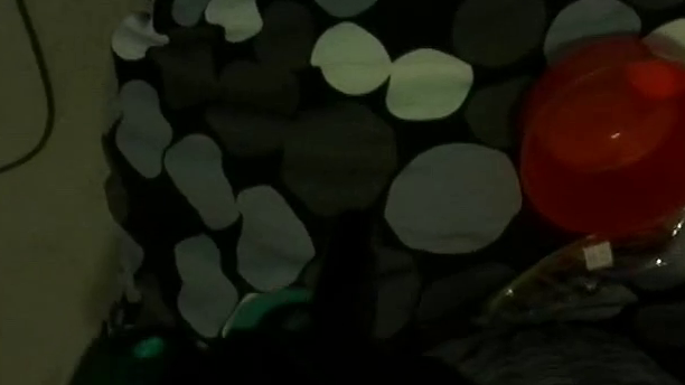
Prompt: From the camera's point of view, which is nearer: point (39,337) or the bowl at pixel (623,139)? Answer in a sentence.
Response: Of point (39,337) and the bowl at pixel (623,139), the shallower in depth is the bowl at pixel (623,139).

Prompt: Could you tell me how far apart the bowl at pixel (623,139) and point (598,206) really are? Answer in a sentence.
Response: distance from the bowl at pixel (623,139) to point (598,206) is roughly 4.3 cm

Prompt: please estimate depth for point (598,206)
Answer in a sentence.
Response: The distance between the camera and point (598,206) comes out to 48.1 cm.

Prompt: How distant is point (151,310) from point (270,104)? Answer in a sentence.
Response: The distance of point (270,104) from point (151,310) is about 27.5 cm.

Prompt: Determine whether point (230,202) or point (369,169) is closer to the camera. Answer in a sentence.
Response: Of the two, point (230,202) and point (369,169), the one nearest the camera is point (369,169).

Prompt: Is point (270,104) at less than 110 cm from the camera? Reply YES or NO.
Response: YES

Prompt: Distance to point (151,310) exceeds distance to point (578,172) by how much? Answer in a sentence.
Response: Measured from the camera, point (151,310) sits behind point (578,172) by 26.3 cm.

